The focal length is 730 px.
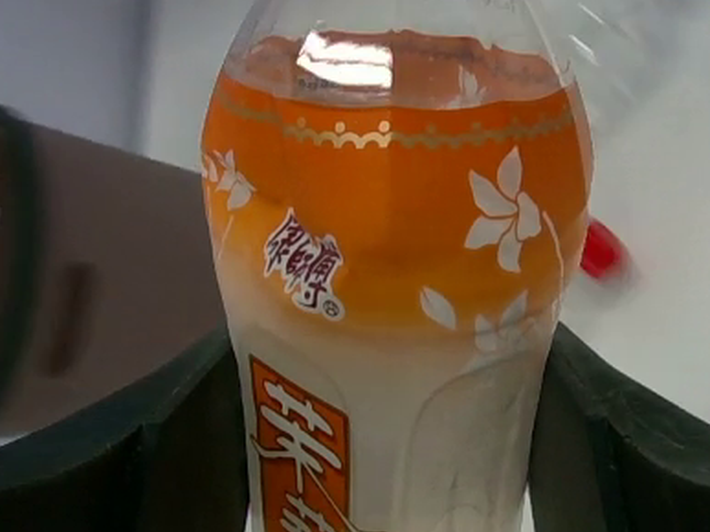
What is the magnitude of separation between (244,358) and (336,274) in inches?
0.98

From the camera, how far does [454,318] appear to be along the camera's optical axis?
0.302ft

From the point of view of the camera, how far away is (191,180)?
18.52 inches

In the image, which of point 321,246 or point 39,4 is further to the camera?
point 39,4

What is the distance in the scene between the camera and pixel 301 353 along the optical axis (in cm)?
9.7

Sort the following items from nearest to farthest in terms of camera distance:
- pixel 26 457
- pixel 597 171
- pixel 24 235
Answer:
pixel 26 457 → pixel 24 235 → pixel 597 171

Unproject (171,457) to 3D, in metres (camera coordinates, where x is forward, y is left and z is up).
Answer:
(0.093, 0.023, -0.024)

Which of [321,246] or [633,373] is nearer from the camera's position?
[321,246]

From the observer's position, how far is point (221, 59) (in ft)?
2.366

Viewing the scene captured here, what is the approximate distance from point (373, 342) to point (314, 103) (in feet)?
0.100

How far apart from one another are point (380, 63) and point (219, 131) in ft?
0.083

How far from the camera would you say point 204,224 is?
1.469 ft

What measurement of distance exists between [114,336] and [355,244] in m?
0.341

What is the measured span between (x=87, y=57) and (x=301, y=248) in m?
0.791

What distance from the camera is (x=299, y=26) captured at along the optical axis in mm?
93

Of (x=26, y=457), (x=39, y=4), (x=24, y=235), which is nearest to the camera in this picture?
(x=26, y=457)

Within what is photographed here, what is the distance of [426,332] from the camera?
0.092m

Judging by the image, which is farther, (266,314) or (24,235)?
(24,235)

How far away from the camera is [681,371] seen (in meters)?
0.363

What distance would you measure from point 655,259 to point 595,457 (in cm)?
32.9

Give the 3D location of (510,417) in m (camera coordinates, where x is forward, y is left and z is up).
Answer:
(0.109, -0.023, -0.023)

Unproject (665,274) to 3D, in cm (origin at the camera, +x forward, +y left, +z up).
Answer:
(37.5, -16.6, -0.5)

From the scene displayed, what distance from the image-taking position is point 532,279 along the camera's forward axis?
0.096 metres
